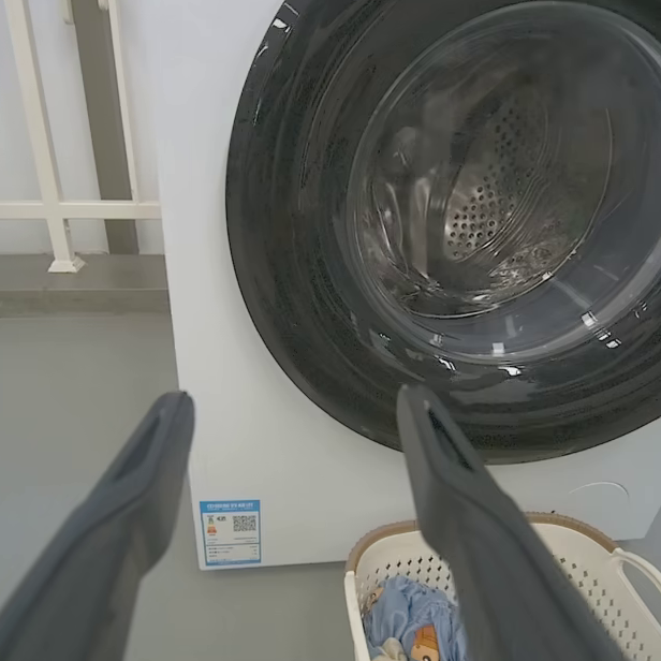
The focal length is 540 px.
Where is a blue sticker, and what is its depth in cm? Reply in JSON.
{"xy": [229, 517], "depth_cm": 56.7}
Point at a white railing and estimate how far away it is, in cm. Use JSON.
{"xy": [52, 208], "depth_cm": 113.4}
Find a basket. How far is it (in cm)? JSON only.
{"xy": [391, 555], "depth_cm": 53.8}
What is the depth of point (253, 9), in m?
0.35
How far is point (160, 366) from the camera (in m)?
1.02
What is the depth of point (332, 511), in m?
0.58
